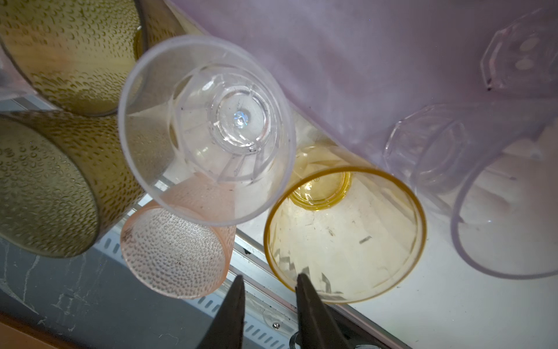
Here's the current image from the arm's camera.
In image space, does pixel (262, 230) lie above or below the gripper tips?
Above
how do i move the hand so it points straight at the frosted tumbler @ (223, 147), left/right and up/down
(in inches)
Left 1.5 inches, up 1.1 inches
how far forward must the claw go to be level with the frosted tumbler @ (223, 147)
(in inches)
Approximately 4.3 inches
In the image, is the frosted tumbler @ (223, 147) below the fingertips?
No
